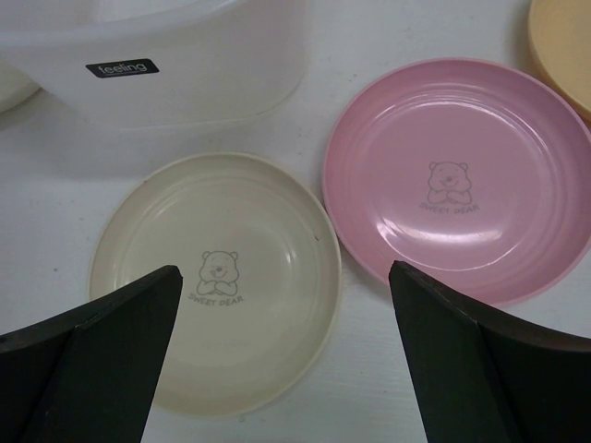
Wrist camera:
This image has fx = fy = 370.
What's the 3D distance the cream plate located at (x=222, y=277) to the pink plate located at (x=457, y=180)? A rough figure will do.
About 21 cm
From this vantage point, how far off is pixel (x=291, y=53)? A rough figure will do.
About 28 cm
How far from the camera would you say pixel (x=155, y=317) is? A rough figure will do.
About 12 cm
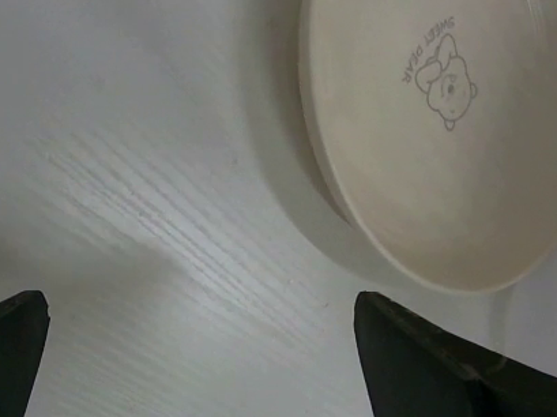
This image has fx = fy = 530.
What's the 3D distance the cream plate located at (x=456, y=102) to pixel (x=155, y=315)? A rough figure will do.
About 18 cm
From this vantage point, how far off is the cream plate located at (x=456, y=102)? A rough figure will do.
About 27 cm
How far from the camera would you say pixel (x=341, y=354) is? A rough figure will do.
About 24 cm
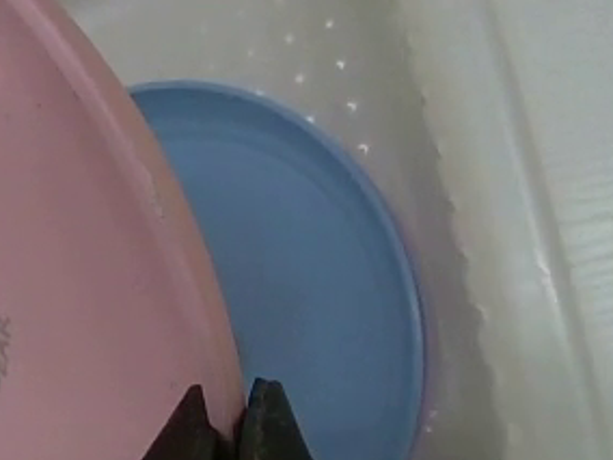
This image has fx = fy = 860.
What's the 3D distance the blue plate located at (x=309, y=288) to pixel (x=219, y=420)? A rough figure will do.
About 19 cm
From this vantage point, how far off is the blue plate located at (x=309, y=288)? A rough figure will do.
About 31 cm
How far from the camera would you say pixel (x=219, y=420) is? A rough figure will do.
About 12 cm
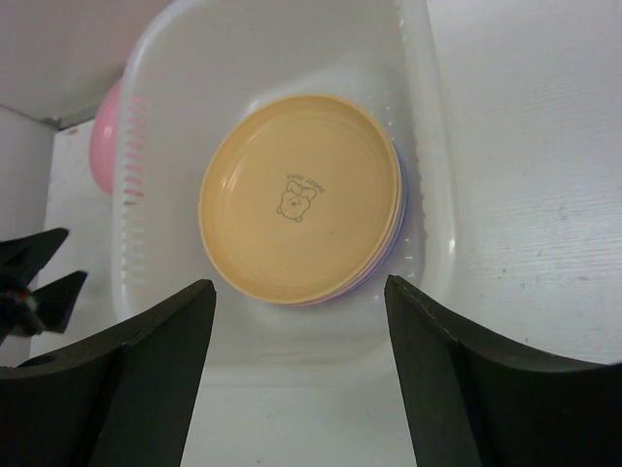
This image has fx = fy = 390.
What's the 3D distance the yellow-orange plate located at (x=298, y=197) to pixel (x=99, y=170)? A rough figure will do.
About 38 cm
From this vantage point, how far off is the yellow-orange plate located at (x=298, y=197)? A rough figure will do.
About 37 cm
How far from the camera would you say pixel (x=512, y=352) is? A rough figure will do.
About 7 cm
